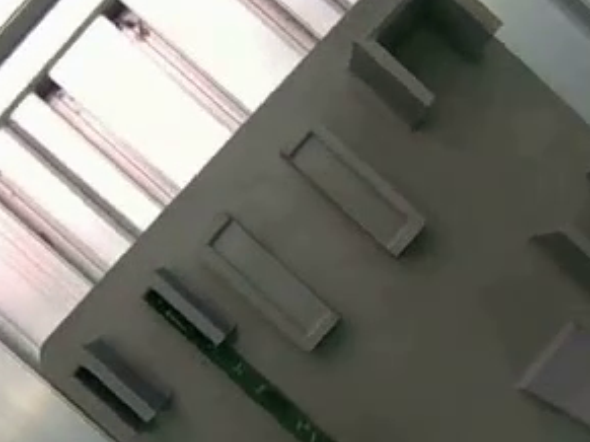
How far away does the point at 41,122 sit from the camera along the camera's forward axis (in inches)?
12.33

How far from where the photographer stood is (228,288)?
0.298 m

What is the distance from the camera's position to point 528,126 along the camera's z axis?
0.984 ft

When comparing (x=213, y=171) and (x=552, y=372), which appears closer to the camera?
(x=552, y=372)

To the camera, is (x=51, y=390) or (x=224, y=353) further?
(x=51, y=390)

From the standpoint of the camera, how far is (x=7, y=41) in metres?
0.316

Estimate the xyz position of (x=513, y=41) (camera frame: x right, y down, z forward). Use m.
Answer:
(0.084, -0.069, 0.308)

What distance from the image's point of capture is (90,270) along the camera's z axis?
1.020 ft

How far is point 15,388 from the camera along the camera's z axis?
0.308m

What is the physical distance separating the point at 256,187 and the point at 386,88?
60 millimetres

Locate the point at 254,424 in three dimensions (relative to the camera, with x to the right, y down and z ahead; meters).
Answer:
(-0.015, 0.076, 0.297)

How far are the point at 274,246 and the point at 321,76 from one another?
0.216 feet

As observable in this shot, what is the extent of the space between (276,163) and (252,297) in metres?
0.051

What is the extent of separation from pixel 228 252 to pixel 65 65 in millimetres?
96

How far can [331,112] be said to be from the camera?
302 millimetres

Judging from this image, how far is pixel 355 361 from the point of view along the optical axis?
11.70 inches
